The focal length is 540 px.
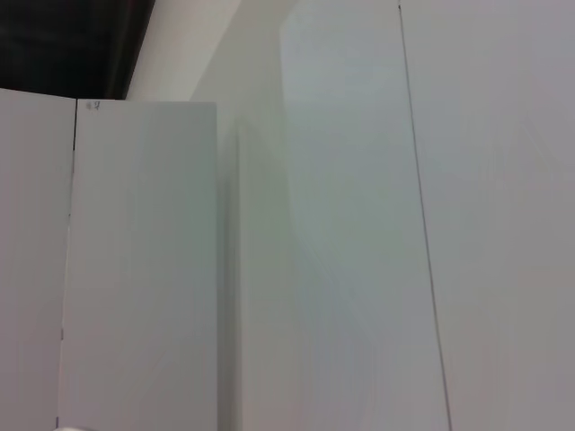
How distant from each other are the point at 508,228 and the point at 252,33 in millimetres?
817

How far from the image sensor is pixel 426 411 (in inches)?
24.05

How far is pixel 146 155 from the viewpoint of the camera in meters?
1.33

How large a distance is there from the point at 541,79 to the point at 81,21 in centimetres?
290.4

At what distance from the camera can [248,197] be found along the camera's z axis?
117.0 centimetres

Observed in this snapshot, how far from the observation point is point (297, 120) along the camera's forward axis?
3.093 ft

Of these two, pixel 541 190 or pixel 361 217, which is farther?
pixel 361 217

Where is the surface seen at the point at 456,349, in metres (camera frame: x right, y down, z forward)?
(0.169, 0.138, 0.568)

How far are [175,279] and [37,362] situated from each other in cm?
34.1

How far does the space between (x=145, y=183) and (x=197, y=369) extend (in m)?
0.46

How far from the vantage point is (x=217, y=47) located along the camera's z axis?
1407 mm

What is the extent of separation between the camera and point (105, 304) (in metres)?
1.25

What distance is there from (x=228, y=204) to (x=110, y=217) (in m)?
0.28

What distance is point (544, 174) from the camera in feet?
1.56

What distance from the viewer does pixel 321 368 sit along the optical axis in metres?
0.84

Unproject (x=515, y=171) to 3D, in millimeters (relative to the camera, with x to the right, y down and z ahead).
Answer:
(204, -42, 504)

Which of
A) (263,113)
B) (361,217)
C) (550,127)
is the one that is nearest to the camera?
(550,127)

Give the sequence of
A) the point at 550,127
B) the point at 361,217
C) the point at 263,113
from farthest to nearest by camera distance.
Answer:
the point at 263,113 → the point at 361,217 → the point at 550,127

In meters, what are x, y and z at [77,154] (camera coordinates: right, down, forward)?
(-0.516, -0.149, 1.311)

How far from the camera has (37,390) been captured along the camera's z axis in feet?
3.92

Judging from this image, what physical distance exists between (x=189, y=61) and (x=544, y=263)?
4.709 ft

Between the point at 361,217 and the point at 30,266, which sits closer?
the point at 361,217

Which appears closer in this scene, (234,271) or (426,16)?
(426,16)
